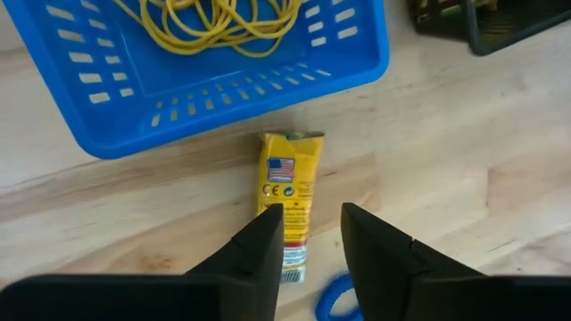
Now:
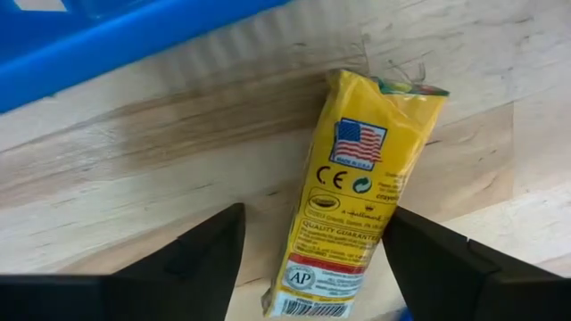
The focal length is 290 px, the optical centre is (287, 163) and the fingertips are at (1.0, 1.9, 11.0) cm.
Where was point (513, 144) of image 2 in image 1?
[378, 175]
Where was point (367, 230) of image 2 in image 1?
[298, 217]
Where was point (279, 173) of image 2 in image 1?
[238, 190]
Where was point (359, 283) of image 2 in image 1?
[303, 254]
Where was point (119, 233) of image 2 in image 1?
[129, 230]
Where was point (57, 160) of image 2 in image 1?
[96, 178]
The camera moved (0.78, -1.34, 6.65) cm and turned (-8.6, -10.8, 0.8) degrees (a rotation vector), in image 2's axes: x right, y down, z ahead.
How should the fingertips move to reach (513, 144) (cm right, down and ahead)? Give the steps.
Match in image 1: (378, 175)
Lens distortion: small
With the camera's turn undone = (378, 175) rotated by (8.6, 10.8, -0.8) degrees = (443, 129)
Parallax in x = 443 - 513 = -70 px
Pixels from centre = 443 - 287 = 156 px
Depth = (focal length · move right - pixels from centre · move ahead) / parallax = (290 · 0.78 - 156 · 6.65) / (-70) = (226.2 - 1037.4) / (-70) = -811.2 / (-70) = 11.6 cm
Right of the camera ≈ 9.2 cm
Down from the camera ≈ -0.7 cm
Offset = (right, down, depth) - fingertips = (9.2, -0.7, 11.6) - (1.0, 1.9, 11.0) = (8.2, -2.6, 0.6) cm
Between the fingers? no
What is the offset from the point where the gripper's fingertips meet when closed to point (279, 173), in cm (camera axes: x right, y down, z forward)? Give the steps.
Match in image 1: (238, 190)
Lens distortion: small
With the camera's turn undone = (238, 190) rotated by (8.6, 10.8, -0.8) degrees = (293, 146)
Parallax in y = 146 - 173 = -27 px
Pixels from centre = 146 - 163 = -17 px
Depth = (focal length · move down - pixels from centre · move ahead) / parallax = (290 · (-1.34) - (-17) · 6.65) / (-27) = (-388.6 - (-113.05)) / (-27) = -275.55 / (-27) = 10.2 cm
Right of the camera = (x - centre x) · depth / focal length = (279 - 287) · 10.2 / 290 = -0.3 cm
Down from the camera = (y - centre y) · depth / focal length = (173 - 163) · 10.2 / 290 = 0.4 cm
Offset = (right, down, depth) - fingertips = (-0.3, 0.4, 10.2) - (1.0, 1.9, 11.0) = (-1.3, -1.5, -0.8) cm
Between the fingers? maybe
